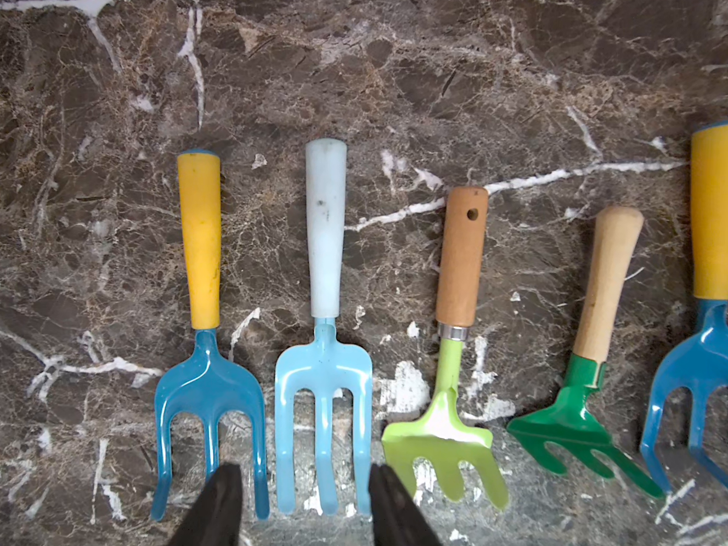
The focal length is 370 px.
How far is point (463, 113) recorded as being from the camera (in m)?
0.257

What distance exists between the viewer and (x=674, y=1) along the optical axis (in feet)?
0.915

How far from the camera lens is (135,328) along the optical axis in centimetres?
22.2

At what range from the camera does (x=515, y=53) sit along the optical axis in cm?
26.2

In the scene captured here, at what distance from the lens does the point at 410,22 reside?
0.249 metres

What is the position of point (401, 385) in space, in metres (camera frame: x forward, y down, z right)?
(0.254, 0.071, 0.023)

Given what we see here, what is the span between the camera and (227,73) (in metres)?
0.230

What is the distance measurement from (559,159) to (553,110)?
30 mm

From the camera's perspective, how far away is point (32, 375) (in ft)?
0.692

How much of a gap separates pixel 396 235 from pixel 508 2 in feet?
0.520

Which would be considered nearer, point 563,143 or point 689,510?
point 563,143

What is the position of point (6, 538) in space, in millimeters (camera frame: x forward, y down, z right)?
(210, 168, -239)

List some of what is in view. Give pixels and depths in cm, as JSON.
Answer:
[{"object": "marble tabletop", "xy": [359, 61], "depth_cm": 24.4}]

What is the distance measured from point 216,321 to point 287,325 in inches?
1.80

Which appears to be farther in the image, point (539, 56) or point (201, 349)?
point (539, 56)

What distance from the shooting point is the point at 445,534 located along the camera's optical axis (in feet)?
0.861

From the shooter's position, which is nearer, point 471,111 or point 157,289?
point 157,289

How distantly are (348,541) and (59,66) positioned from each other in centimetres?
35.1
